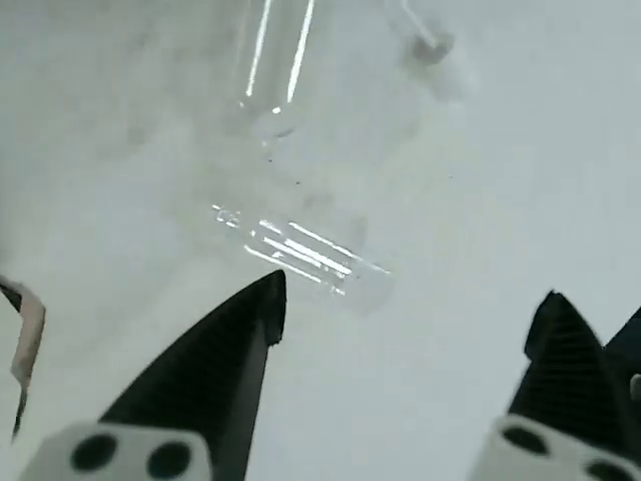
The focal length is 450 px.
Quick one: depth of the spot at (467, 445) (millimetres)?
Close to 396 mm.
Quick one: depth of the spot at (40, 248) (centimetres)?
Depth: 21.2 cm.
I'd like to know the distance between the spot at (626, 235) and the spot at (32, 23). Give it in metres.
Roughly 0.463 m in a straight line.
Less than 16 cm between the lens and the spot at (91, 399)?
No.
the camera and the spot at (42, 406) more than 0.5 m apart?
No.
